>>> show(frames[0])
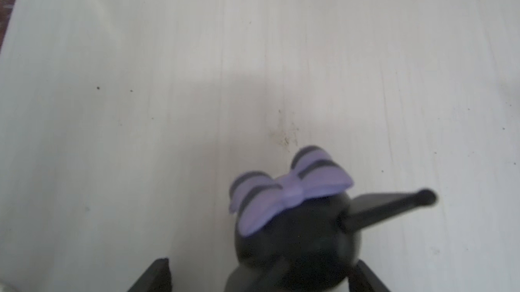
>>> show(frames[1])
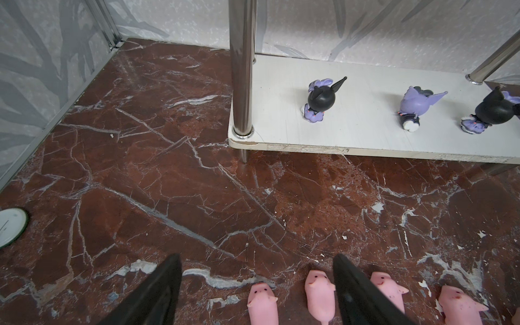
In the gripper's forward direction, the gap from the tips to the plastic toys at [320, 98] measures 187 mm.
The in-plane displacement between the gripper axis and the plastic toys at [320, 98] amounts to 82 mm to the right and 48 mm up.
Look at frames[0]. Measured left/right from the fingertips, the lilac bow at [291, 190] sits 7 mm to the right.
